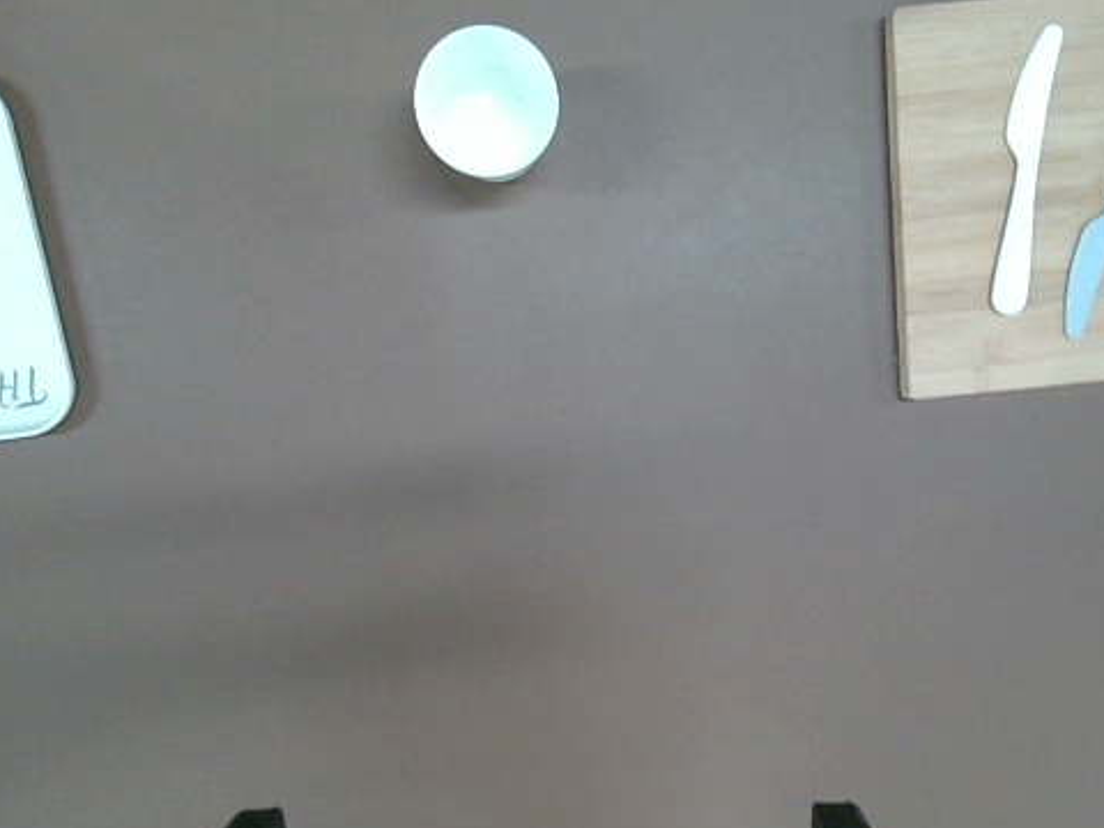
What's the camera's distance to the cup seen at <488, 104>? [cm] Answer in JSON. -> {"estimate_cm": 49.0}
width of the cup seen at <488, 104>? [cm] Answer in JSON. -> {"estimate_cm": 7.6}
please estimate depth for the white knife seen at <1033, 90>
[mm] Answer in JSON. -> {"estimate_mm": 549}
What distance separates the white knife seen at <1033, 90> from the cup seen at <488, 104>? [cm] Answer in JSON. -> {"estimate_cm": 33.8}
